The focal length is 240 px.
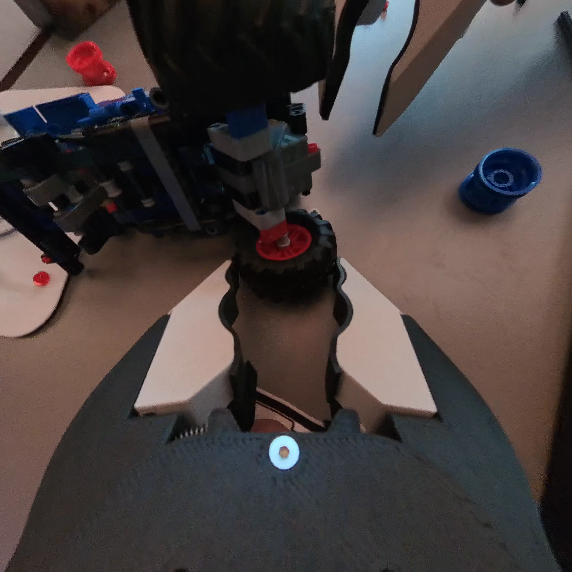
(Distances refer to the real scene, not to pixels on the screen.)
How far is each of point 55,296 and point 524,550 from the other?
0.245m

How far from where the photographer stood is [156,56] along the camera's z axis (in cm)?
6.1

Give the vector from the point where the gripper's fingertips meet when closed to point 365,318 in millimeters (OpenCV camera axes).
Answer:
(30, 28, -62)

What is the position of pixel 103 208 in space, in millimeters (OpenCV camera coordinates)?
(-110, -47, 144)

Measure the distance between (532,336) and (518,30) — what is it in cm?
22.6

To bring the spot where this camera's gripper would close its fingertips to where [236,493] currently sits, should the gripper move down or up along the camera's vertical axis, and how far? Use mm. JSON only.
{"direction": "down", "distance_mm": 53}

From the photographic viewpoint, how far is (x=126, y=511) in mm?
42

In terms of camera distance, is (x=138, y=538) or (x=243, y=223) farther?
(x=243, y=223)

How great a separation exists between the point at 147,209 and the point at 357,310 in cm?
12.9

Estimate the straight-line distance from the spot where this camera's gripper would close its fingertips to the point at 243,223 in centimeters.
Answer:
4.3

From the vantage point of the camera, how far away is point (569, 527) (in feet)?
0.327

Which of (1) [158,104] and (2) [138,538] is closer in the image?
(2) [138,538]

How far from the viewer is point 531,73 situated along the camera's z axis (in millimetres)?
168

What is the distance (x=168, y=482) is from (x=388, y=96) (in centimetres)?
16.2

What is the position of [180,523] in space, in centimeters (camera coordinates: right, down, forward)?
(-1.8, 4.0, 4.0)

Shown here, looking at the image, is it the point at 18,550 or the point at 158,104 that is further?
the point at 158,104

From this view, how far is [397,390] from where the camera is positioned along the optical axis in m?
0.065

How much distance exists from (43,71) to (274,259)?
13.41 inches

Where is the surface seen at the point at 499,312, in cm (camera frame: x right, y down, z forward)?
(11.8, 1.5, 13.3)

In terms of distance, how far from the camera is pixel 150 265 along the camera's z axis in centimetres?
17.1

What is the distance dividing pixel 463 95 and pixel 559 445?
0.219m

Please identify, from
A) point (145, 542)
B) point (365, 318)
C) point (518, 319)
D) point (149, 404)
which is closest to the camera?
point (145, 542)

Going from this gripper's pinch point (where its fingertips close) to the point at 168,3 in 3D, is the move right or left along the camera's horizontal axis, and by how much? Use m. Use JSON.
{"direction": "left", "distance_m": 0.026}

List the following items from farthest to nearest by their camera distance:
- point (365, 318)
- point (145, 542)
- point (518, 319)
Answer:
point (518, 319), point (365, 318), point (145, 542)

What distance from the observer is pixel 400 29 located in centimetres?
19.4

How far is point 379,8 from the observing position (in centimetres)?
13.7

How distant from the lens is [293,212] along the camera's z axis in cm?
13.5
